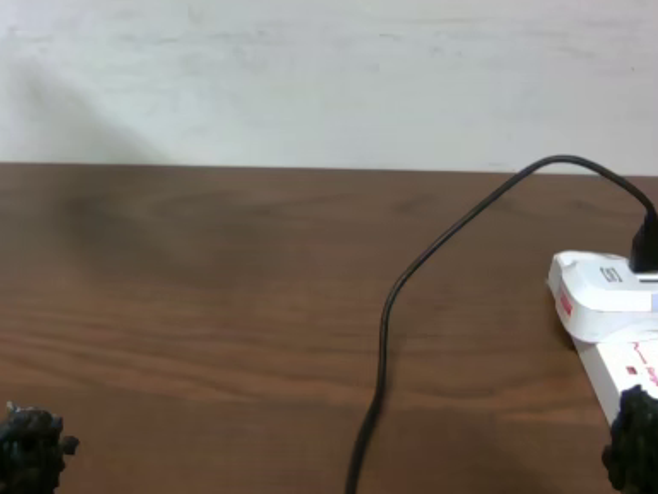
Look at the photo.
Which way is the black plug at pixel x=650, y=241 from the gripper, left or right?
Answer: right
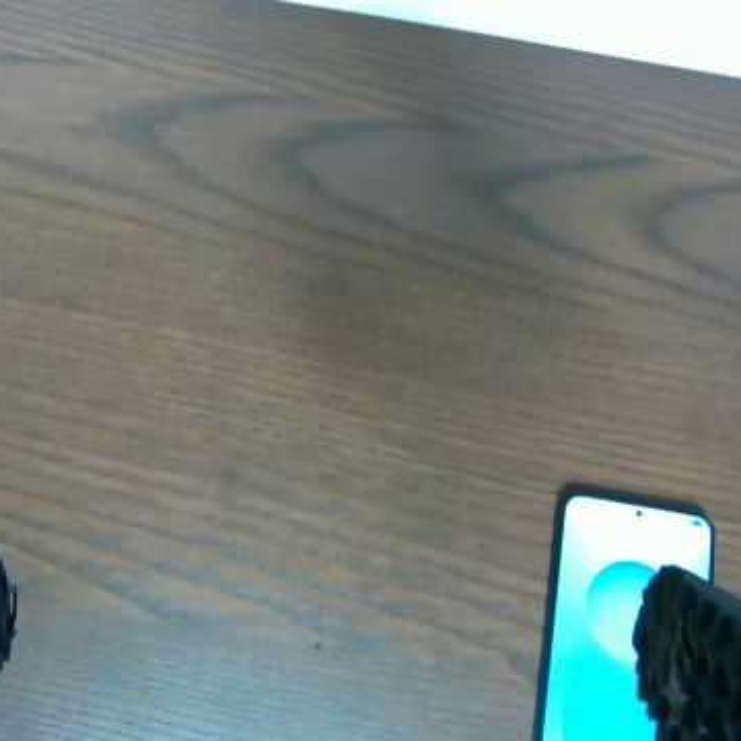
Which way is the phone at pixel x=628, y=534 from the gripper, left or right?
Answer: right
